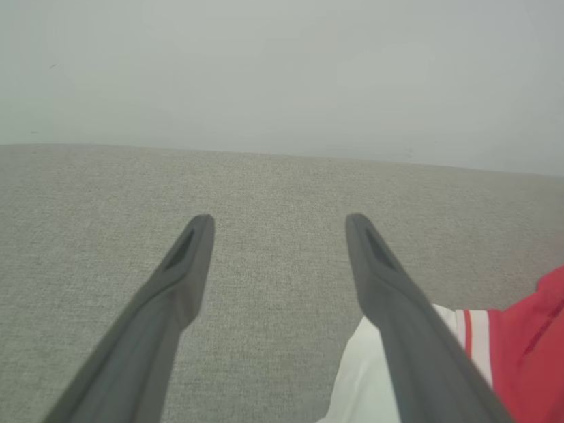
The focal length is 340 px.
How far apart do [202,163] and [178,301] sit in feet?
1.050

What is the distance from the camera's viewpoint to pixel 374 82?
1.678 feet

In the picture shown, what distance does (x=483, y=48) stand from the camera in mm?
484

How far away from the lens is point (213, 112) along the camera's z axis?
534 mm

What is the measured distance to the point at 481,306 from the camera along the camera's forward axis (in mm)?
225

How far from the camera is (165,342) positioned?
0.224 ft

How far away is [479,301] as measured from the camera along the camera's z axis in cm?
22.9

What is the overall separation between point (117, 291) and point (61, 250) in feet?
0.210

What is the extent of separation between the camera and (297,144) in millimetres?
570

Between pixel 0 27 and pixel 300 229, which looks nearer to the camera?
pixel 300 229

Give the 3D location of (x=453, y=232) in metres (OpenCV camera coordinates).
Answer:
(0.151, 0.018, 0.289)

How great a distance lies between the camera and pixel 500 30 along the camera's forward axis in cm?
46.9

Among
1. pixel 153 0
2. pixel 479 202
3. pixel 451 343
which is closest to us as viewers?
pixel 451 343

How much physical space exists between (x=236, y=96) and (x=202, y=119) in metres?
0.068

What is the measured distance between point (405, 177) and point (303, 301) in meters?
0.228

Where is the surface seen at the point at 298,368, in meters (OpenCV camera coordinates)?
(0.009, 0.085, 0.184)

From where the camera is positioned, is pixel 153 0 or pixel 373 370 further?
pixel 153 0

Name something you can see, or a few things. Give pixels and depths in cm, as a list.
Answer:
- sleeve (365, 402): 17.0 cm
- pale wall (293, 55): 48.6 cm
